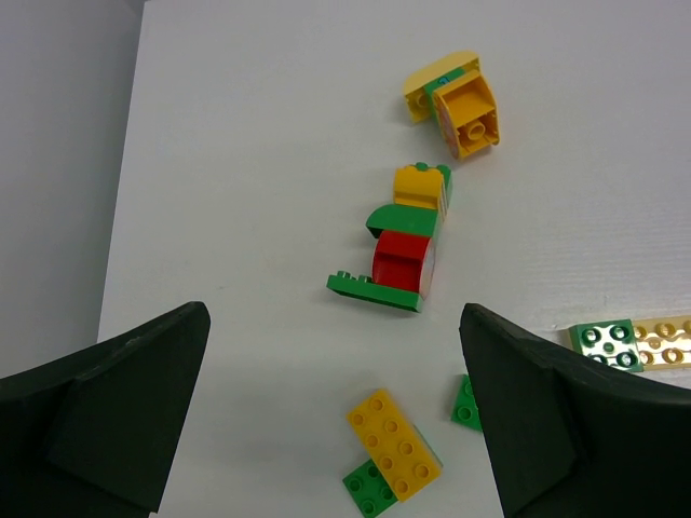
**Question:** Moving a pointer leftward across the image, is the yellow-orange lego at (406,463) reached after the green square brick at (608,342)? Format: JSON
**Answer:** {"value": "yes"}

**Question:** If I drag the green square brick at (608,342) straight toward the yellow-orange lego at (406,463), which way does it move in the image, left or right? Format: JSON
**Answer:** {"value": "left"}

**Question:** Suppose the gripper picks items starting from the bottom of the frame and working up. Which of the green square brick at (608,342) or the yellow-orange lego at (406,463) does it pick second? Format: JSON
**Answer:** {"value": "the green square brick"}

